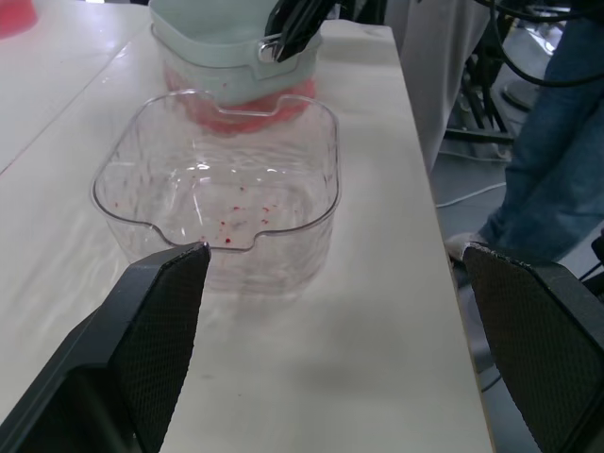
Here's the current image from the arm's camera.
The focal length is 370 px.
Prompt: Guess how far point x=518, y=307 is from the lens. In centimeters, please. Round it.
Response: 8 centimeters

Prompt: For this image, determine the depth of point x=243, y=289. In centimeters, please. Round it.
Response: 26 centimeters

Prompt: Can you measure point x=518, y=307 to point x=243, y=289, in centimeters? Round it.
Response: 20 centimeters

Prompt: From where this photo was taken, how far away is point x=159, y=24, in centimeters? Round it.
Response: 34 centimeters

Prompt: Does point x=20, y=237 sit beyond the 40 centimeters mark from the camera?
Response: No

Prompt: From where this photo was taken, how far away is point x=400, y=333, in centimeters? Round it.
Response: 24 centimeters

